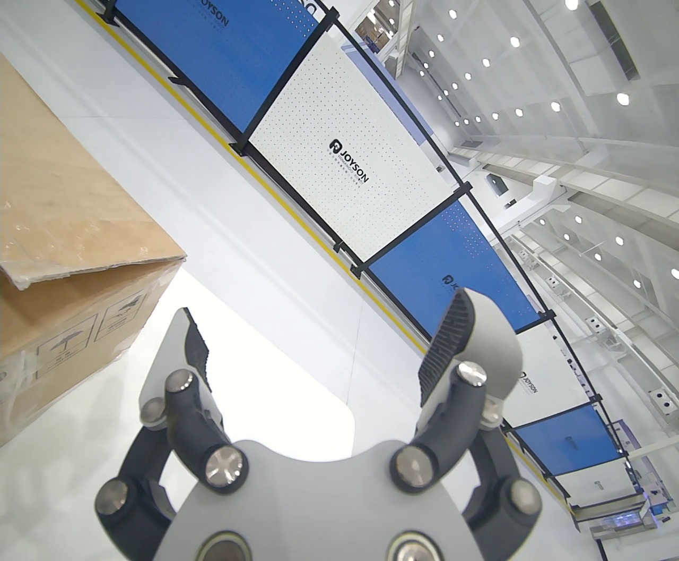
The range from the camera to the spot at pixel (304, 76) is one hundred fifty-seven centimetres.
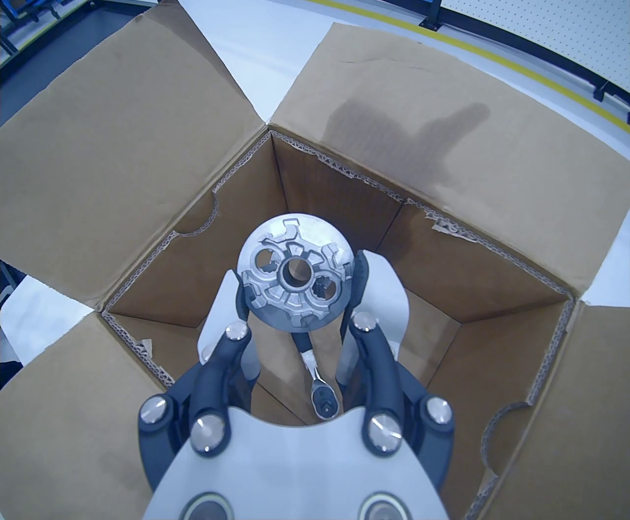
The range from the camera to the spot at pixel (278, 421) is twenty-seven centimetres.
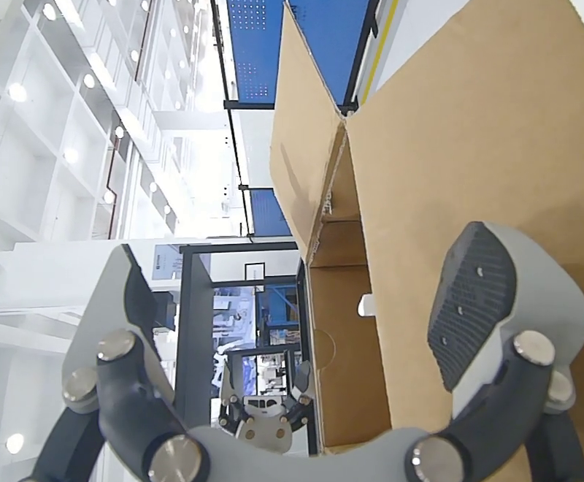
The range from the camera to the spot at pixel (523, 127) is ten centimetres.
